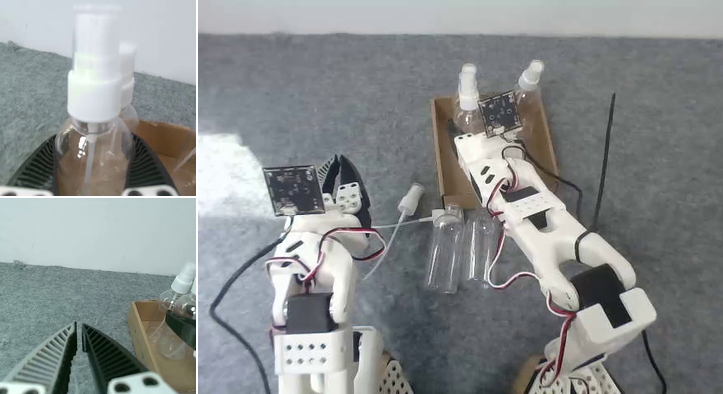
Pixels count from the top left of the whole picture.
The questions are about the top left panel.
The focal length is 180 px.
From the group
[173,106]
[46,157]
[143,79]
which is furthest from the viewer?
[143,79]

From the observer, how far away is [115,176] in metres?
0.09

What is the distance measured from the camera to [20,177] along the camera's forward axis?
0.08 meters

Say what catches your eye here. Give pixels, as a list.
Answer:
- clear bottle (91, 143)

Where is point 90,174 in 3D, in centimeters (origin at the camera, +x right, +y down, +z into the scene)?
(-0.3, 3.7, 8.9)

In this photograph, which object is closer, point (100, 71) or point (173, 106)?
point (100, 71)

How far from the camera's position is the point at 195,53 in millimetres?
286

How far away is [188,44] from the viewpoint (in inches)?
11.12

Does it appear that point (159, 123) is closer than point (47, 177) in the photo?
No

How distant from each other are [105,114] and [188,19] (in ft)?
0.84

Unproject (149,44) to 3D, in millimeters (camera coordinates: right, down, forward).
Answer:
(86, -90, 307)

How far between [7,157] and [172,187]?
0.20 metres

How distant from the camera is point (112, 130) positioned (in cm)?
8.4

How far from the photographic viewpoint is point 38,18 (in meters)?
0.36

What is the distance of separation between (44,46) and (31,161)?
35.3 cm

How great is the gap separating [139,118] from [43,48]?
26.7cm

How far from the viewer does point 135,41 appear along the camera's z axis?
31.4 cm

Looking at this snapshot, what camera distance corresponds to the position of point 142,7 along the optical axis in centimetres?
27.8
